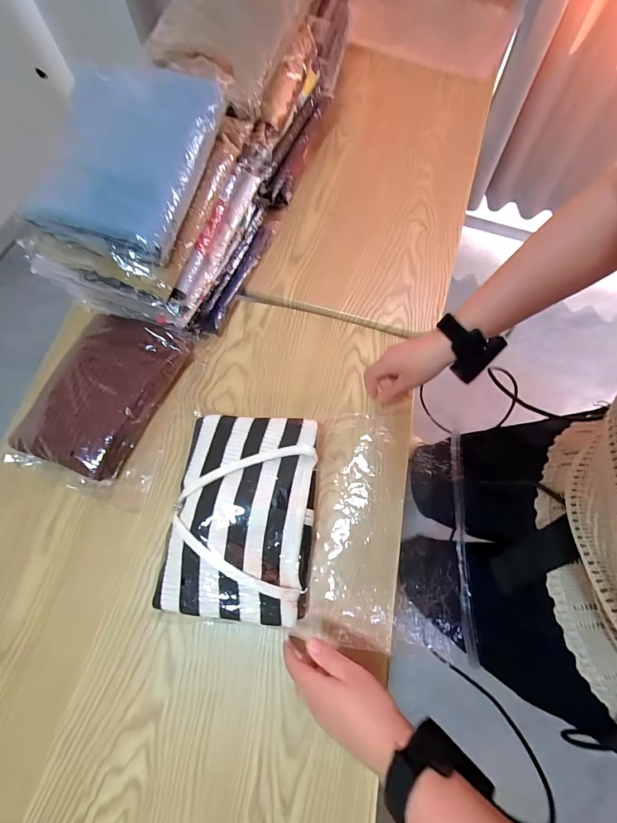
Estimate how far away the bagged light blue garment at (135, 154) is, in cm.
41.1
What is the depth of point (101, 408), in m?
0.477
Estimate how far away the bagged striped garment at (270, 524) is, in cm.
43.8
